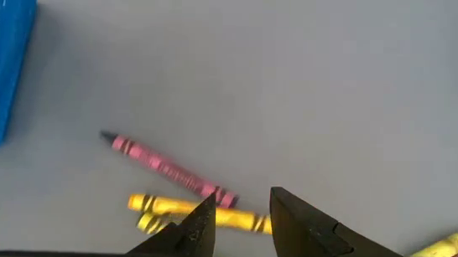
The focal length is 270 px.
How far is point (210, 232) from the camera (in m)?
0.080
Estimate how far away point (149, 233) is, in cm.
14.7
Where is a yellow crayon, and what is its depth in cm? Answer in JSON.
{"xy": [248, 221], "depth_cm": 14.5}
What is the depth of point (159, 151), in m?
0.166
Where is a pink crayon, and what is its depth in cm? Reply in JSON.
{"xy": [129, 147], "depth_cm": 16.1}
